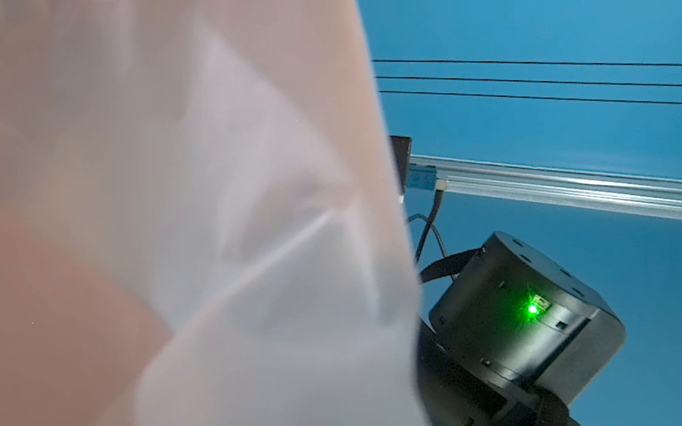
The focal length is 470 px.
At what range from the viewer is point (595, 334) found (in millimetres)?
275

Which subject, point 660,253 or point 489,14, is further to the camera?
point 660,253

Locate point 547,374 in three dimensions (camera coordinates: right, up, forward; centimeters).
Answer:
(10.0, -7.8, 27.9)

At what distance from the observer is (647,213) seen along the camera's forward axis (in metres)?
0.924

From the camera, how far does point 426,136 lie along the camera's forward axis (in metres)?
0.904

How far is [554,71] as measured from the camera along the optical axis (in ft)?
2.410

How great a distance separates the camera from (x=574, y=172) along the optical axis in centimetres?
92.1

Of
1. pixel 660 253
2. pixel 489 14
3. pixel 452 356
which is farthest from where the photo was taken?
pixel 660 253

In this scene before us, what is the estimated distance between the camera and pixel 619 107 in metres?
0.777

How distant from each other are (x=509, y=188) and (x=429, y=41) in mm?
344

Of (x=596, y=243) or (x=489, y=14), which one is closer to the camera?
(x=489, y=14)

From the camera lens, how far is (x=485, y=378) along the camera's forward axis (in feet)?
0.912

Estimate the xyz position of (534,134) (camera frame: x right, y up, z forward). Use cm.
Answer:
(28.6, 11.8, 85.1)

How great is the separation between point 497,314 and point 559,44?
52.3cm

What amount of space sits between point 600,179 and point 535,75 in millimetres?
263

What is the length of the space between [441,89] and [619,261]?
389 millimetres

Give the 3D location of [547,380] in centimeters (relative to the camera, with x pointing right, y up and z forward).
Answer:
(10.0, -8.1, 28.1)

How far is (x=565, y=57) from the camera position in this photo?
709 mm

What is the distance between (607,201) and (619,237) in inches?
2.23

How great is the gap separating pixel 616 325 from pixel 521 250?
0.169 feet

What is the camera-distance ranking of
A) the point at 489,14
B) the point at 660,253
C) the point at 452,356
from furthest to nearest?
the point at 660,253 > the point at 489,14 > the point at 452,356

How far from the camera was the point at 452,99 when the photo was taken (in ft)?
2.665
